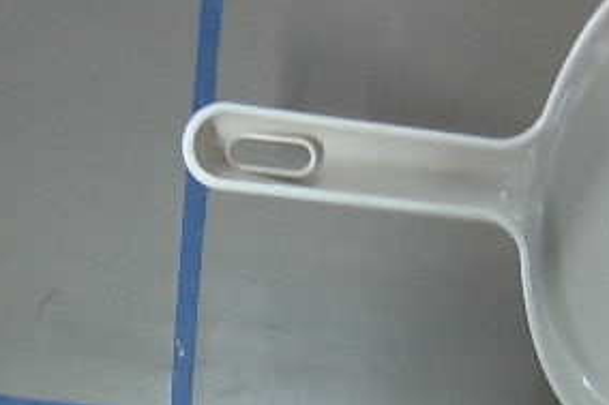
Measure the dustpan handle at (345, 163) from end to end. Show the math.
Real size ≈ 15.1 cm
Edge pixels: (184, 146), (529, 184)
Size in pixels = √((529 - 184)² + (184 - 146)²) = 347 px
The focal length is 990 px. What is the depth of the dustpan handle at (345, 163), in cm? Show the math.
Depth = focal length · real size / size in pixels = 990 · 15.1 / 347 = 43.1 cm
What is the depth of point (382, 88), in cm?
43.0
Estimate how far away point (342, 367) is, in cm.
43.6
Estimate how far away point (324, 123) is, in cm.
43.3
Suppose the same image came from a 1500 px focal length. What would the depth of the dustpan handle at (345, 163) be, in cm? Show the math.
Depth = focal length · real size / size in pixels = 1500 · 15.1 / 347 = 65.3 cm
